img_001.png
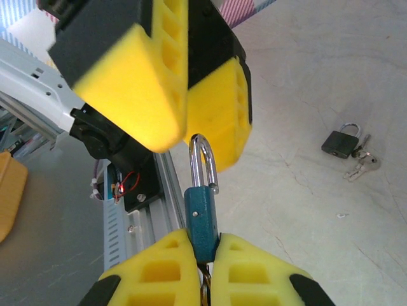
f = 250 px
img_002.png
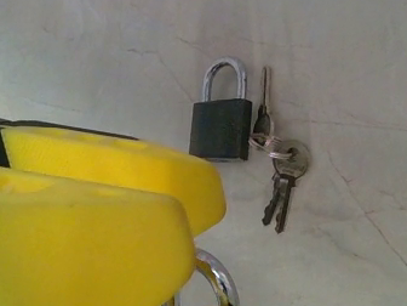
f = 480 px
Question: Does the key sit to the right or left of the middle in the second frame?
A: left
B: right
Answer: B

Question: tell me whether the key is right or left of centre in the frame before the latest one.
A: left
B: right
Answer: B

